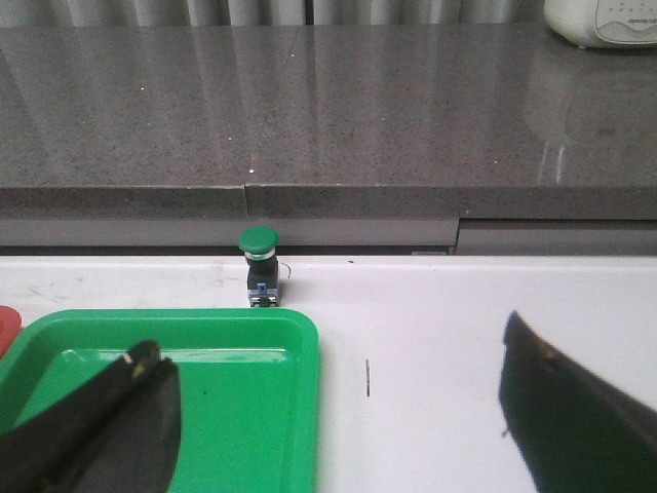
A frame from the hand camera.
Determine whether the spot at (442, 107) is positioned at a distance of less than 88 cm from the camera.
Yes.
Of the spot at (646, 245) and the spot at (273, 406), which one is farther from the camera? Answer in a sentence.
I think the spot at (646, 245).
At what distance from the camera does the spot at (77, 257) appear? Tell me briefly.
Close to 57.4 cm.
For this image, determine the depth of the spot at (244, 334). Tell me briefly.
About 45.2 cm.
